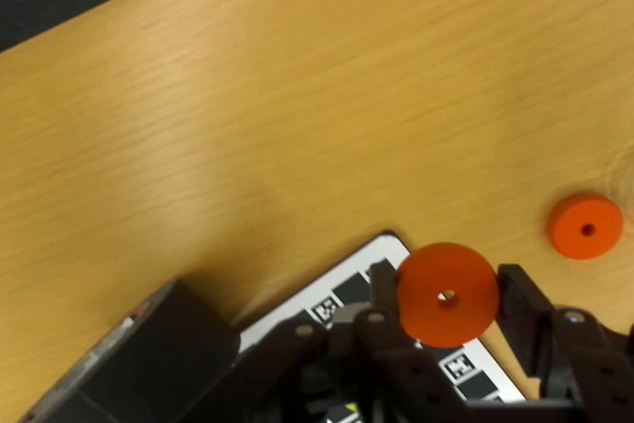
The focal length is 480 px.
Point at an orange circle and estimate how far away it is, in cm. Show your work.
Position in the image: (430, 269)
Endpoints: (441, 242), (454, 347)
Size in pixels = sqrt((454 - 441)^2 + (347 - 242)^2) = 106 px
Actual size: about 3.7 cm
Depth = focal length * actual size / size in pixels = 480 * 3.7 / 106 = 16.8 cm
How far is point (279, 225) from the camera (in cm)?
27.5
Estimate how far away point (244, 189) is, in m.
0.27
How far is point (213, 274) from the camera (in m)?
0.29
